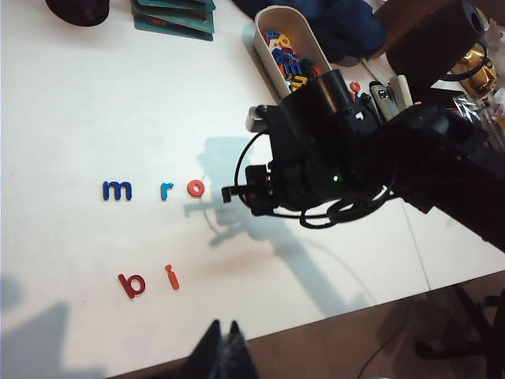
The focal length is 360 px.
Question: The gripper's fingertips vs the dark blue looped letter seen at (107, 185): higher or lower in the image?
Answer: The gripper's fingertips are lower in the image.

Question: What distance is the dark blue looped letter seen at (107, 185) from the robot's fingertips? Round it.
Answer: 40 cm in a straight line.

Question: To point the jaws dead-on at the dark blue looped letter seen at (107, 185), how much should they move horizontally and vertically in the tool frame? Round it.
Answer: Move the gripper 18 cm left and 13 cm down.

